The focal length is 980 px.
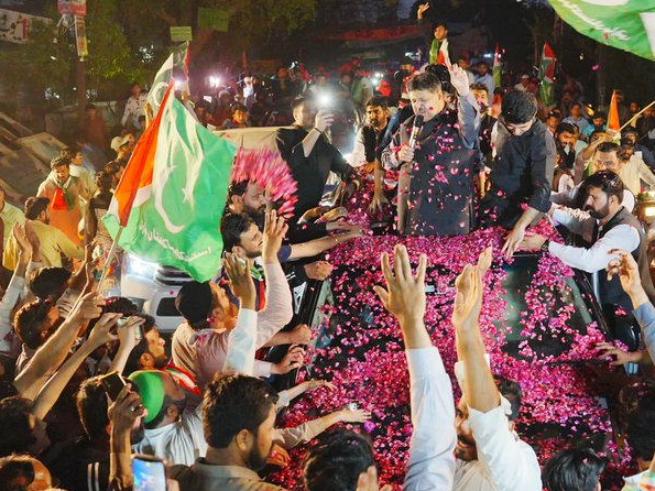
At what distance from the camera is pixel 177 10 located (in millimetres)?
28746

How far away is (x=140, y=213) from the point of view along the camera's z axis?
18.6 feet

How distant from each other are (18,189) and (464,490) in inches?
658

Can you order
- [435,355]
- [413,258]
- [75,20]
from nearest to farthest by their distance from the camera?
[435,355], [413,258], [75,20]

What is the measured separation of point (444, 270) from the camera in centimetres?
548

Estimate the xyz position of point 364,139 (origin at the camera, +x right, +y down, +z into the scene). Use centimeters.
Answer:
(39, -108, 1001)

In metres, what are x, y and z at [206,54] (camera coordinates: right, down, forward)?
(-3.85, -6.15, 32.09)

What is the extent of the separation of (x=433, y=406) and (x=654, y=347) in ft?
5.63

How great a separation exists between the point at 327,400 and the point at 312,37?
128 ft

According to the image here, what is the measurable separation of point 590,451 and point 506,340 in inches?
61.9

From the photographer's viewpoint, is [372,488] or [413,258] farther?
[413,258]

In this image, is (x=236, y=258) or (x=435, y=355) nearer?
(x=435, y=355)

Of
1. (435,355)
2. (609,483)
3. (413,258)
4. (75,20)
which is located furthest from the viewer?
(75,20)

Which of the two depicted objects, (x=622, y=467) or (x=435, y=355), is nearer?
(x=435, y=355)

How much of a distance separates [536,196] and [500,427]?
2.49 meters

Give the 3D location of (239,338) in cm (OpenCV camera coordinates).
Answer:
(-43, 46, 499)

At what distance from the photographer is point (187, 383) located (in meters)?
4.96

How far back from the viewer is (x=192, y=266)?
18.1ft

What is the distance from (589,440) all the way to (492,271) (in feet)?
3.91

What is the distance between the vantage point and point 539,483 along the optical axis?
11.8 ft

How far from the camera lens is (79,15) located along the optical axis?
1864 centimetres

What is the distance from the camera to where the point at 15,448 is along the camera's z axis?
455cm

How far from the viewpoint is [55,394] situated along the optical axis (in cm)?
499
